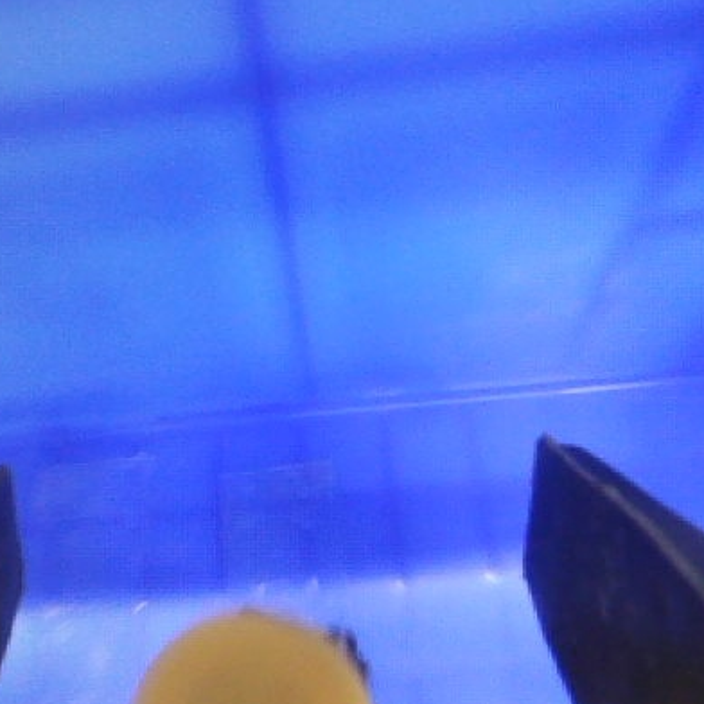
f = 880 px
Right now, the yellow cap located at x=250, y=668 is 0.04 meters from the gripper tips.
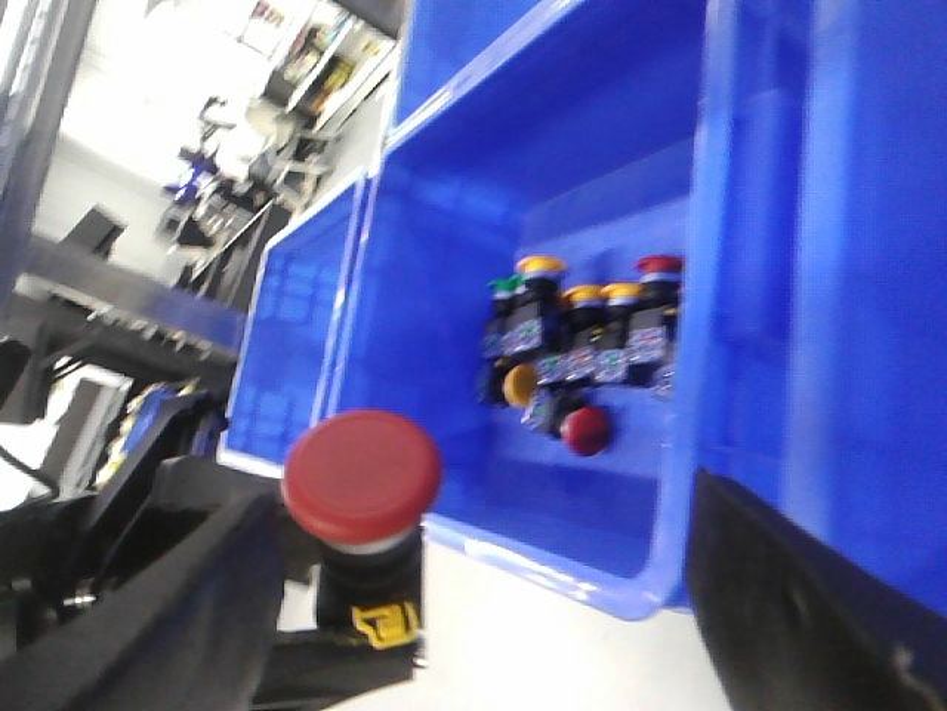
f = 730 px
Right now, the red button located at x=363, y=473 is 0.06 meters from the gripper tips.
